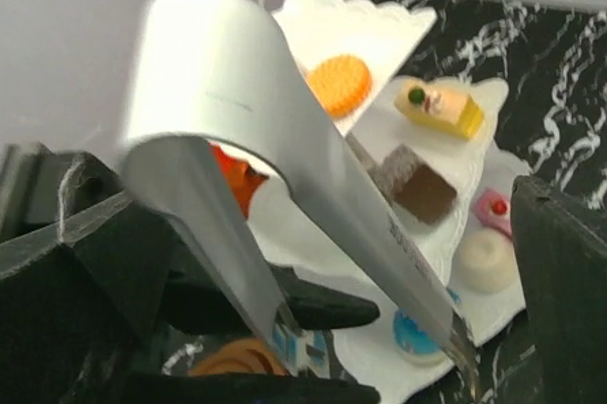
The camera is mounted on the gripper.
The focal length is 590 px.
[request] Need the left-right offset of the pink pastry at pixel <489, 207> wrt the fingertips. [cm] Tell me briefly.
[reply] 11.6 centimetres right, roughly.
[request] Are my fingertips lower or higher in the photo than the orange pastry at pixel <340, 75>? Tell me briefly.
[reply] In the photo, the fingertips appear lower than the orange pastry at pixel <340, 75>.
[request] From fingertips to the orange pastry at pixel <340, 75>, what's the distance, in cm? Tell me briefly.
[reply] 23.6 centimetres, roughly.
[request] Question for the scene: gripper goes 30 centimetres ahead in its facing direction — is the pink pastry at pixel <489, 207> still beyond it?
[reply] no
